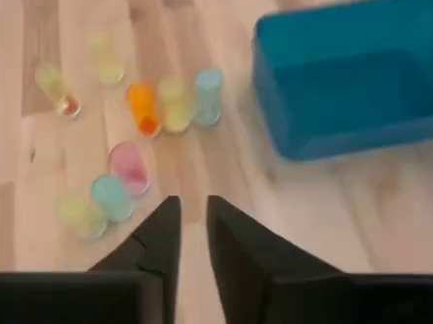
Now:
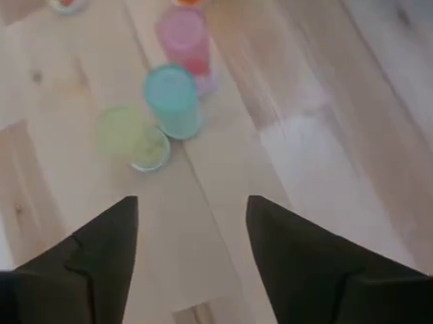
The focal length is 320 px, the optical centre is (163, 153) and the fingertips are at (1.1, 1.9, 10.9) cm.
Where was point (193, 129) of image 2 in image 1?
[125, 216]
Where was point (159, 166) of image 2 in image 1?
[96, 236]
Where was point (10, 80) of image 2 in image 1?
[12, 152]
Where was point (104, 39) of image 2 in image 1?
[85, 142]
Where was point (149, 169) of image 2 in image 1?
[88, 237]
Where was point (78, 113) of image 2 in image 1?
[52, 186]
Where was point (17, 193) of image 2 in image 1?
out of view
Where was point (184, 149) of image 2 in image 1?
[116, 228]
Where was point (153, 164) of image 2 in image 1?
[91, 234]
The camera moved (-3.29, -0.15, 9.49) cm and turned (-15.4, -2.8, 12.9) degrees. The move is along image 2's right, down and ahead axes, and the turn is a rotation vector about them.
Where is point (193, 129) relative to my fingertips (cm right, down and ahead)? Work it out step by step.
In image 1: (125, 216)
Lens distortion: small
Without the rotation = (125, 216) rotated by (15.4, 2.8, -12.9) degrees = (146, 135)
Shift in x = 146 - 193 = -47 px
Pixels from centre = 146 - 163 = -17 px
Depth = (focal length · move right - pixels from centre · move ahead) / shift = (320 · (-3.29) - (-17) · 9.49) / (-47) = (-1052.8 - (-161.33)) / (-47) = -891.47 / (-47) = 19.0 cm
Right of the camera = (x - centre x) · depth / focal length = (193 - 163) · 19.0 / 320 = 1.8 cm
Down from the camera = (y - centre y) · depth / focal length = (129 - 153) · 19.0 / 320 = -1.4 cm
Offset = (right, down, depth) - fingertips = (1.8, -1.4, 19.0) - (1.1, 1.9, 10.9) = (0.7, -3.3, 8.1) cm
If I closed now, would that point be between the fingertips? no
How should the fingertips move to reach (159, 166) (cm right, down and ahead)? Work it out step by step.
In image 1: (96, 236)
Lens distortion: small
Without the rotation = (96, 236) rotated by (15.4, 2.8, -12.9) degrees = (124, 159)
Shift in x = 124 - 159 = -35 px
Pixels from centre = 124 - 163 = -39 px
Depth = (focal length · move right - pixels from centre · move ahead) / shift = (320 · (-3.29) - (-39) · 9.49) / (-35) = (-1052.8 - (-370.11)) / (-35) = -682.69 / (-35) = 19.5 cm
Right of the camera = (x - centre x) · depth / focal length = (159 - 163) · 19.5 / 320 = -0.2 cm
Down from the camera = (y - centre y) · depth / focal length = (166 - 153) · 19.5 / 320 = 0.8 cm
Offset = (right, down, depth) - fingertips = (-0.2, 0.8, 19.5) - (1.1, 1.9, 10.9) = (-1.3, -1.1, 8.6) cm
If I closed now, would that point be between the fingertips? no
